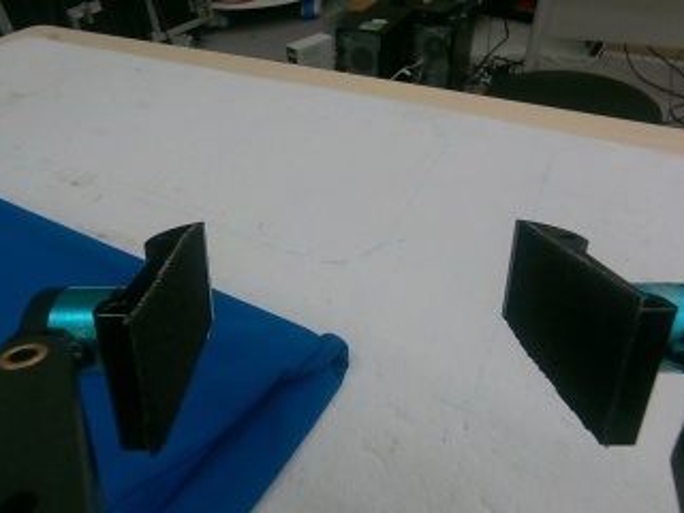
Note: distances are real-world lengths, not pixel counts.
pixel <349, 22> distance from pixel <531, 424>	162.8 centimetres
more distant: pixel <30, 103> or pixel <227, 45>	Pixel <227, 45>
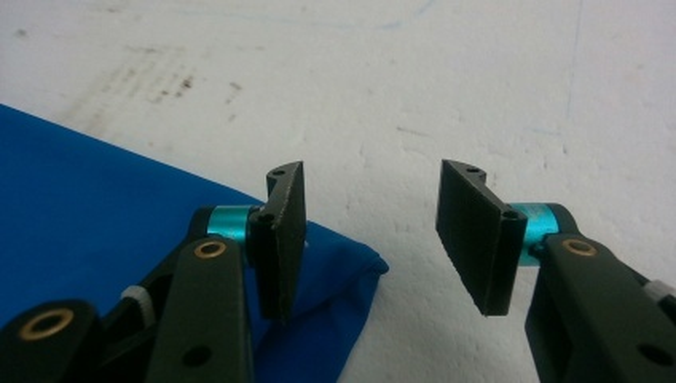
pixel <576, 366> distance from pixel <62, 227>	19.3 centimetres
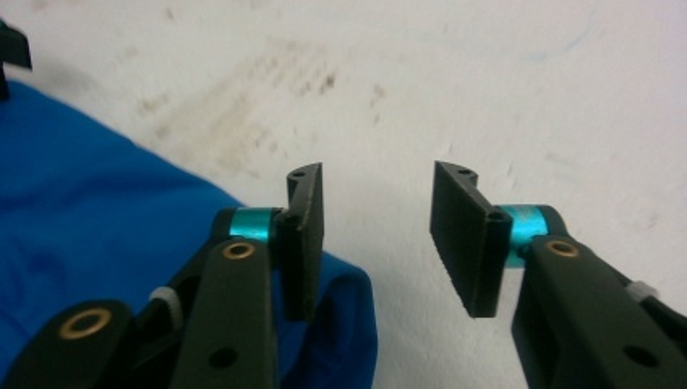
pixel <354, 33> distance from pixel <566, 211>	16.9 centimetres
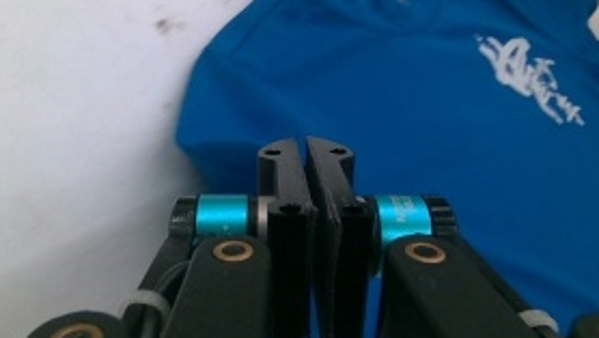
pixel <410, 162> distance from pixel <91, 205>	15.2 centimetres
